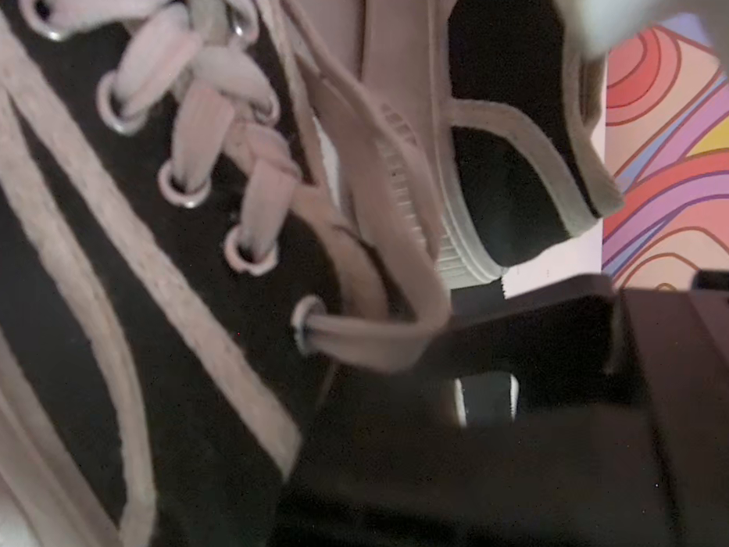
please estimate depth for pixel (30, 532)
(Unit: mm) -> 100 mm
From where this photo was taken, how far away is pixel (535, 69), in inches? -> 7.4 in
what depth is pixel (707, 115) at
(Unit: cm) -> 68.1 cm
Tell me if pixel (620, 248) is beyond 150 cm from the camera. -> no
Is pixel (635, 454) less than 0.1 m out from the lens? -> yes
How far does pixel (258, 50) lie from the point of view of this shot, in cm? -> 9.9 cm
